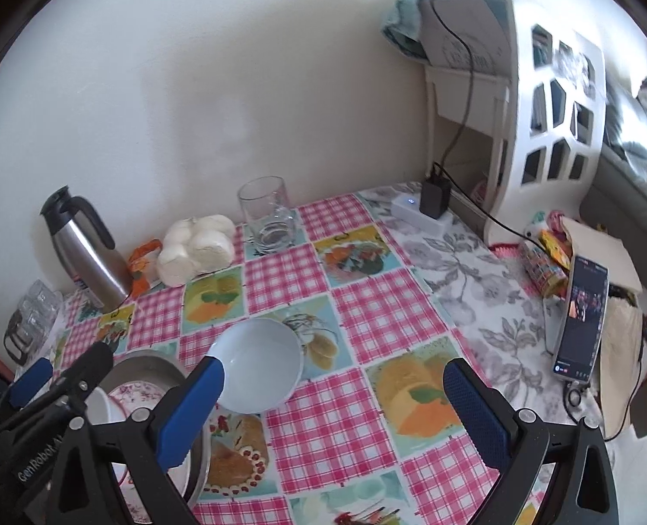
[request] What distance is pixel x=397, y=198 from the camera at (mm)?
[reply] 487 millimeters
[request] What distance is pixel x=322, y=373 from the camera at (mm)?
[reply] 295 millimeters
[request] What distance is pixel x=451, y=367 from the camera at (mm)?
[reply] 93 millimeters
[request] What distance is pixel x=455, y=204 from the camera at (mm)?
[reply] 514 millimeters
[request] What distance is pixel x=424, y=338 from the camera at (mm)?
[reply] 305 millimeters
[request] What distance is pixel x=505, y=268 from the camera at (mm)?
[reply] 365 millimeters
